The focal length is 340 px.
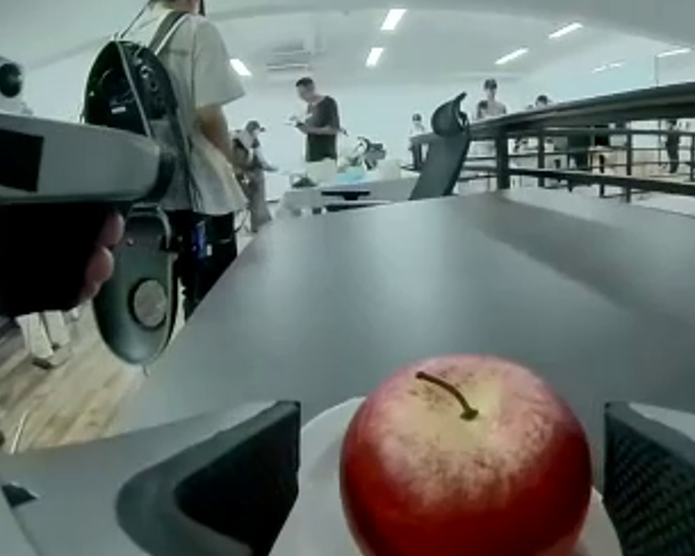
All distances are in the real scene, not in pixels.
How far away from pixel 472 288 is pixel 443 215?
1.321 ft

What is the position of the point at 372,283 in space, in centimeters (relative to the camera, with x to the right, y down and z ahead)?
(2.9, 0.7, 41.9)

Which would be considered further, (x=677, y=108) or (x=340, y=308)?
(x=677, y=108)

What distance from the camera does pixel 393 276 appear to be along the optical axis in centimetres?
42.9

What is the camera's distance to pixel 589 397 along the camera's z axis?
174 mm

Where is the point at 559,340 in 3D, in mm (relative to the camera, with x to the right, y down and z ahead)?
(162, 54, 235)

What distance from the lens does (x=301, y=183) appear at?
6.437 feet

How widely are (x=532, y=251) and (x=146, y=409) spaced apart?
45.8 centimetres

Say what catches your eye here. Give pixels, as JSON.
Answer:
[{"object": "apple", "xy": [465, 479]}]

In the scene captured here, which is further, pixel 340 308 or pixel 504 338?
pixel 340 308

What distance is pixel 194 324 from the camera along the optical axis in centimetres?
38.0

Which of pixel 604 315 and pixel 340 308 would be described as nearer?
pixel 604 315

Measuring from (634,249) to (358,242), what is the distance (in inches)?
17.29

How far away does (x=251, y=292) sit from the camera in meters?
0.451

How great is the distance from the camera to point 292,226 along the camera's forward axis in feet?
2.758

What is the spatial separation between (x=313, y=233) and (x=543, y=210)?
49.7 cm

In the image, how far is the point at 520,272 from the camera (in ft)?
1.216

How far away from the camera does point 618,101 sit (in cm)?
60.5
